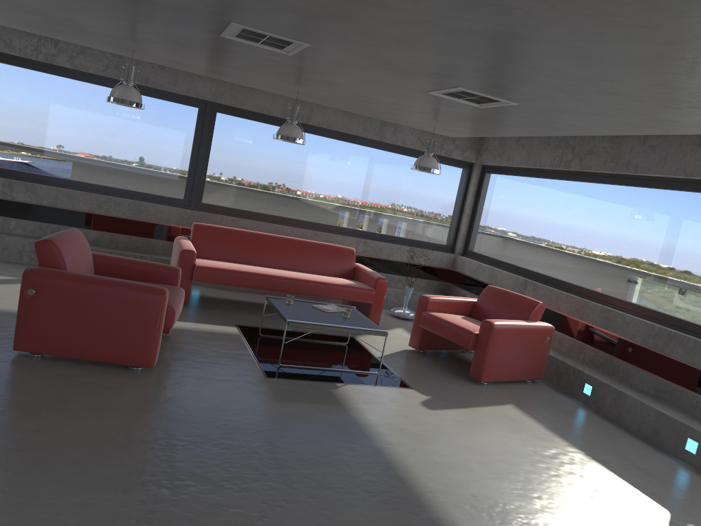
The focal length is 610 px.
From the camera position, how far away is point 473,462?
4.27 m

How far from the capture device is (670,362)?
5.88 m

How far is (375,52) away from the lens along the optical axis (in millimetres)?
4130

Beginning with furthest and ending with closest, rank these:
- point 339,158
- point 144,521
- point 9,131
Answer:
1. point 339,158
2. point 9,131
3. point 144,521

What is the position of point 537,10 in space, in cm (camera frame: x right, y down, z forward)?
(82, -111, 268)

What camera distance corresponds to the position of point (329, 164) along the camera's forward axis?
903 cm

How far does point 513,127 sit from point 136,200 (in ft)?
16.2

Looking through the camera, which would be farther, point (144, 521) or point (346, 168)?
point (346, 168)

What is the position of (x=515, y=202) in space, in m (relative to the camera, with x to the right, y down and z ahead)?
(2.41, -0.89, 8.89)

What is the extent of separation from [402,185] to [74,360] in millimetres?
5966

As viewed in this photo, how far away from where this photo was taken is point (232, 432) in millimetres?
3979

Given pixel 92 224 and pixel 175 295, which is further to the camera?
pixel 92 224

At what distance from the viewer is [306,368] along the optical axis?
5.61 metres

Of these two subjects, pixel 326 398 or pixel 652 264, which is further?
pixel 652 264

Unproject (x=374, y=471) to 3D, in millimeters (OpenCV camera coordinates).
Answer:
(149, 1316, 3833)

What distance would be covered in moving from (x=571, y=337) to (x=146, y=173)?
5.85 m

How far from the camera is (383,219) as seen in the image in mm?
9478

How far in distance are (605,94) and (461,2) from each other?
169 centimetres

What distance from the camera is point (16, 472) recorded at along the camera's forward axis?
3.05 m

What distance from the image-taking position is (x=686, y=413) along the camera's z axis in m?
5.57

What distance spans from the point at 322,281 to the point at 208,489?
14.2ft

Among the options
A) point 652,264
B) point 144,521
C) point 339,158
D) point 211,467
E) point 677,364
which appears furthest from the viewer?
point 339,158

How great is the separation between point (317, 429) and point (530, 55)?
2.80 meters
